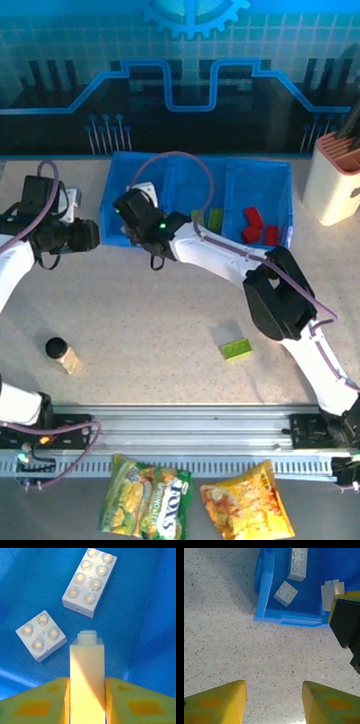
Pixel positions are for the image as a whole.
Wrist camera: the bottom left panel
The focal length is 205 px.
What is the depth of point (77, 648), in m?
0.09
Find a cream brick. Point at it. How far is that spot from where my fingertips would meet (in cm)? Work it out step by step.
Where the fingertips would meet: at (87, 688), depth ≈ 9.3 cm
Cream brick: at (87, 665), depth ≈ 9.1 cm
Forward = object depth - fingertip depth = 9.1 - 9.3 = -0.2 cm
Right of the fingertips ≈ 0.0 cm
Down from the fingertips ≈ -1.1 cm
Straight-line distance = sqrt(forward^2 + right^2 + down^2) = sqrt((-0.2)^2 + 0.0^2 + (-1.1)^2) = 1.1 cm
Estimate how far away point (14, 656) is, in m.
0.19
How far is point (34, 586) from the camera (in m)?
0.21
